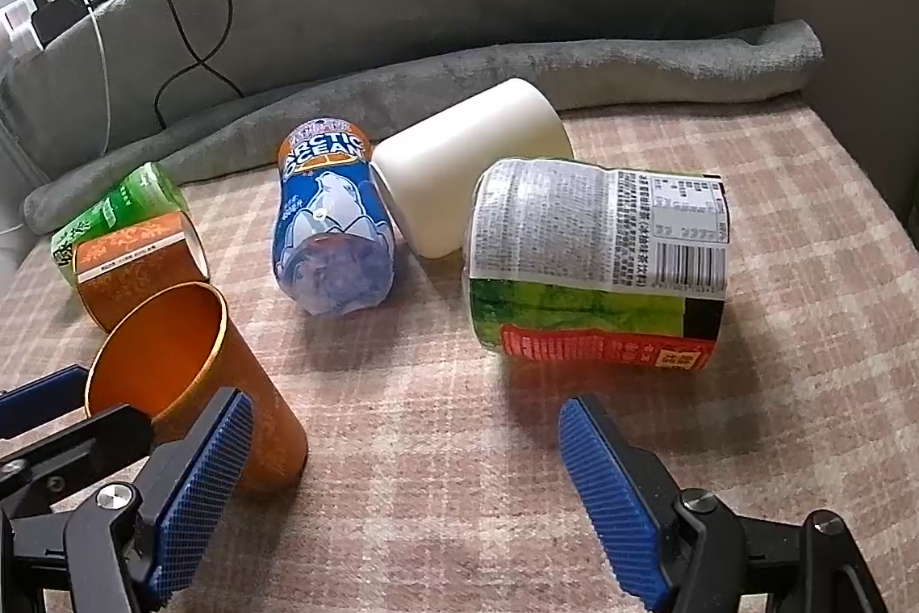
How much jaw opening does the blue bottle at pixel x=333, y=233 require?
2.2 inches
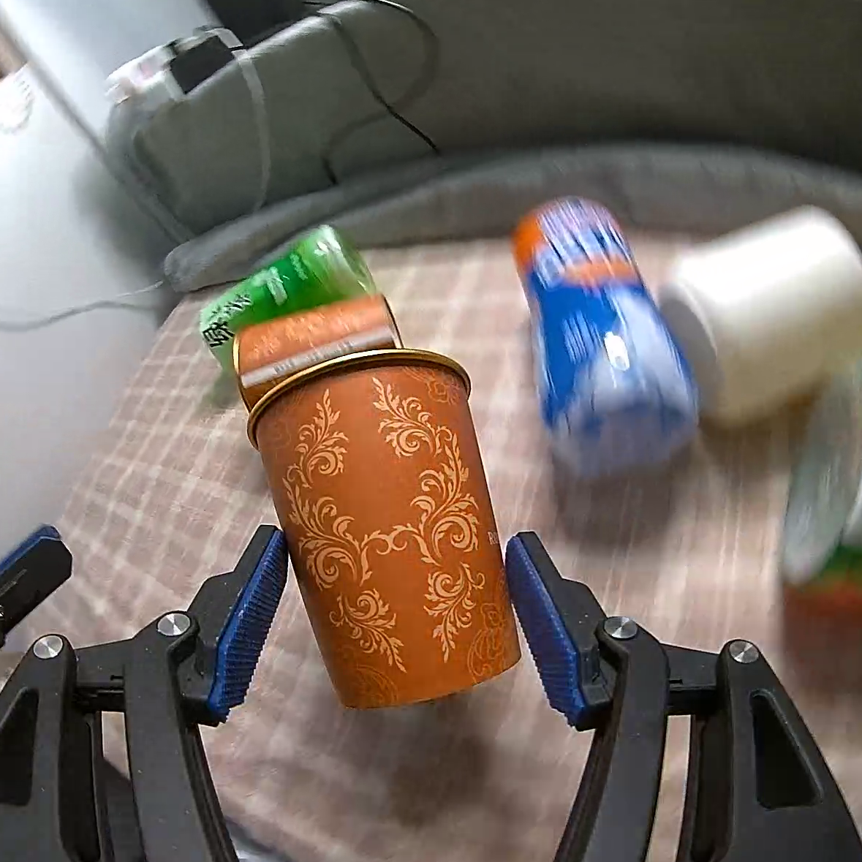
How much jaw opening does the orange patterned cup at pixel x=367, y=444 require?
2.0 inches
